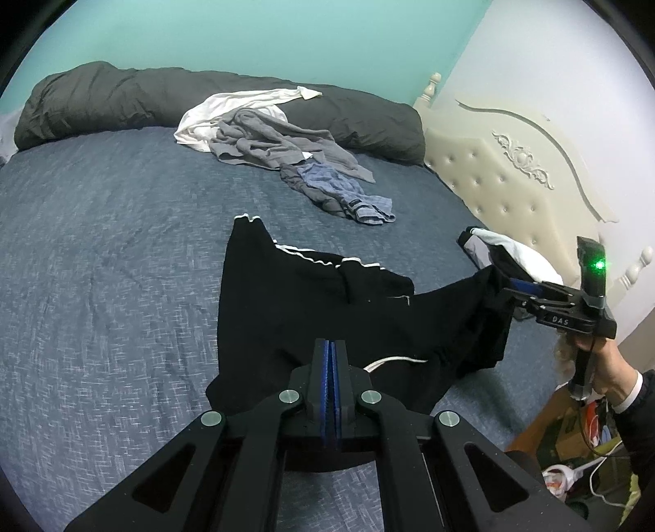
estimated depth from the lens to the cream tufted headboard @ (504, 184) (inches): 34.1
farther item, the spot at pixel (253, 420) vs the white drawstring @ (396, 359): white drawstring @ (396, 359)
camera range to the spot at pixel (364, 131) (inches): 36.4
